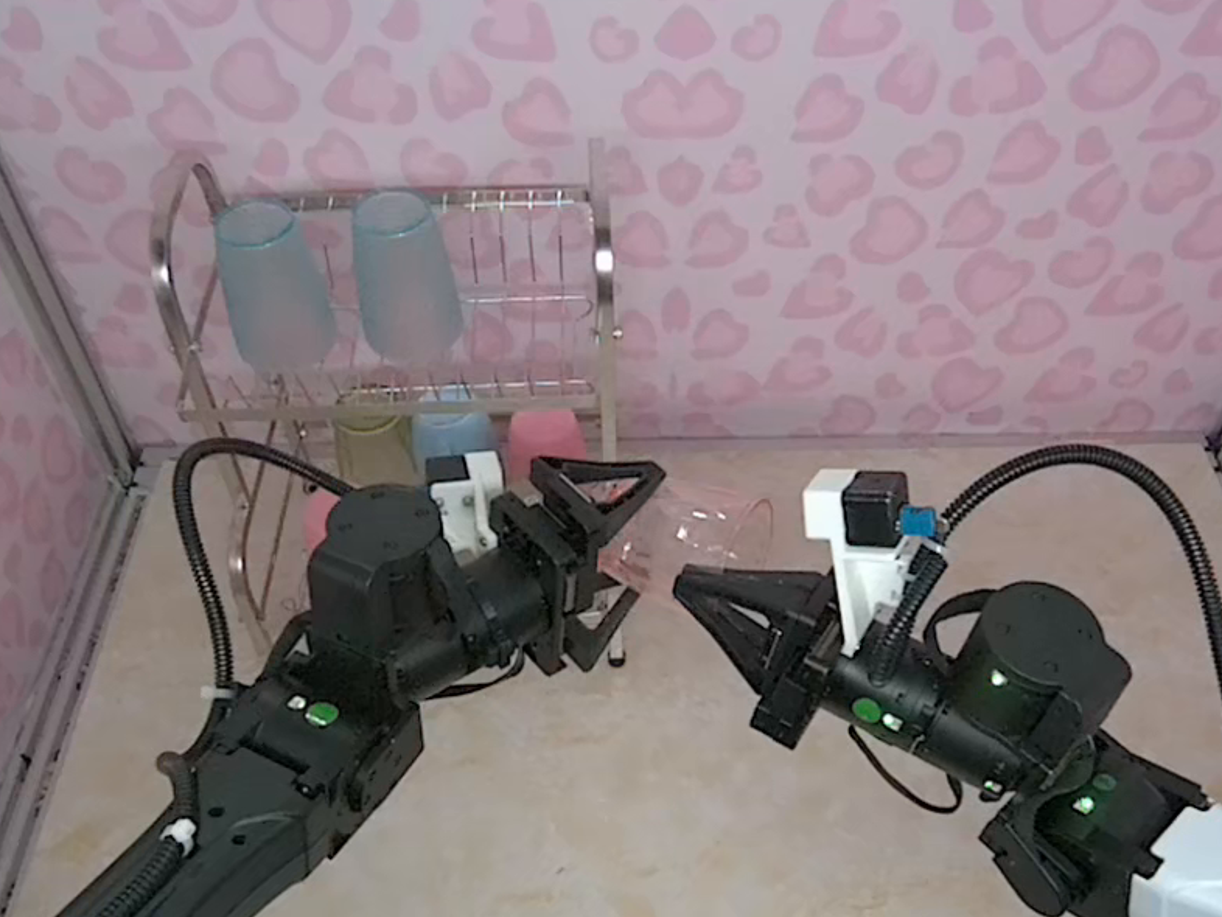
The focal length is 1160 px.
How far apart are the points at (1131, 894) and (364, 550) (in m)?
0.395
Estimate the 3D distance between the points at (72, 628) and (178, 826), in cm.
73.6
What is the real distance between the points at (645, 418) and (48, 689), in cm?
64.4
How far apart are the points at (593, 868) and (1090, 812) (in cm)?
46.4
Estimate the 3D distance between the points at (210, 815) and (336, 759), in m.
0.061
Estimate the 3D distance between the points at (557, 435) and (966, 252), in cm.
42.4
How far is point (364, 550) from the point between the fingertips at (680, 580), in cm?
19.0
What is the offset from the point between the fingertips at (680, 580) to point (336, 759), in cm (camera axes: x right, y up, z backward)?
-16.8, -8.1, 11.4
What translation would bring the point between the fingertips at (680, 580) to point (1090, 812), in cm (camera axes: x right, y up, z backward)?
19.4, -11.0, 9.8
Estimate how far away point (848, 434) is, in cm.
125.8
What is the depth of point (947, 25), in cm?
93.8
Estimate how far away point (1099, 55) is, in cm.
95.1
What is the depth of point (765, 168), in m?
1.031
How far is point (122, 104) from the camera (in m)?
0.968
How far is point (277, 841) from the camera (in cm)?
52.2
